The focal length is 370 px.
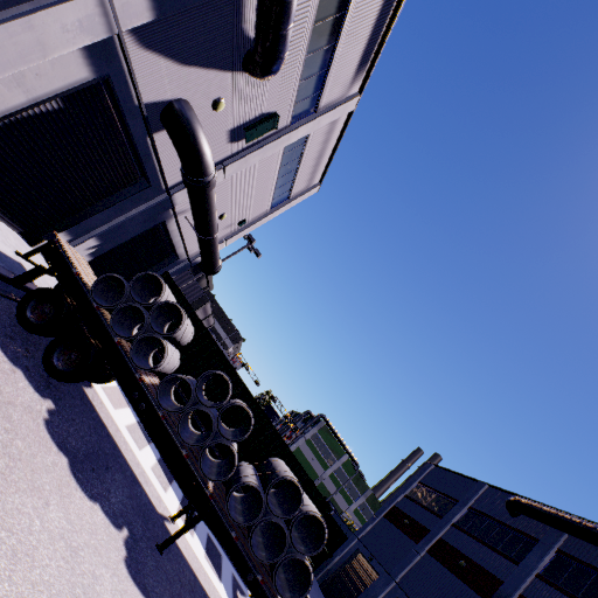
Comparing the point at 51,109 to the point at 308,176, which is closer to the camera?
the point at 51,109

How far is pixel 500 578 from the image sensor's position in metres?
22.7

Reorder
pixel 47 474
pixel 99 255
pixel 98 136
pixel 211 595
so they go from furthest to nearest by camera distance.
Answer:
pixel 99 255, pixel 98 136, pixel 211 595, pixel 47 474

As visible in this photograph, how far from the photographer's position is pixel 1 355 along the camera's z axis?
6708mm

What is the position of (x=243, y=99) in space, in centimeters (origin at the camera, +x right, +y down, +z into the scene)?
(-191, -679, 1232)

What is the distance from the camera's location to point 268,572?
8.50 m

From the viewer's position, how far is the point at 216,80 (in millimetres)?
10734

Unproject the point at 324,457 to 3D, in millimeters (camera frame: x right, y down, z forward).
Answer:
(4858, 31904, 77795)

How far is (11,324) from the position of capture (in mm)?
7847

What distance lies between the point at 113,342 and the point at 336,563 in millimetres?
34334

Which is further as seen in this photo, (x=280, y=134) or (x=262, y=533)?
(x=280, y=134)

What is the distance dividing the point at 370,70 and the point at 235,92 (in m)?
7.17

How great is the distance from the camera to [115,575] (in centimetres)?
602

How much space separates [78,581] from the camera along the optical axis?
5136 millimetres

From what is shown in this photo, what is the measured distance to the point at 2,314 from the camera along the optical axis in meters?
7.75

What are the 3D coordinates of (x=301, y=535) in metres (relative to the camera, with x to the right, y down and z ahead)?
(0.04, 5.64, 9.26)

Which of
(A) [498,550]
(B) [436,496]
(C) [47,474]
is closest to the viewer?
(C) [47,474]

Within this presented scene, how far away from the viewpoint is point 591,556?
20.5 metres

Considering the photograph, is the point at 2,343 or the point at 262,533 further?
the point at 262,533

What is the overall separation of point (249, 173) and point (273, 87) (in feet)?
16.3

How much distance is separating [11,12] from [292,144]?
12829 mm

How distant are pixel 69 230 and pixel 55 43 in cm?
697

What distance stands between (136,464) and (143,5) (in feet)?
35.3
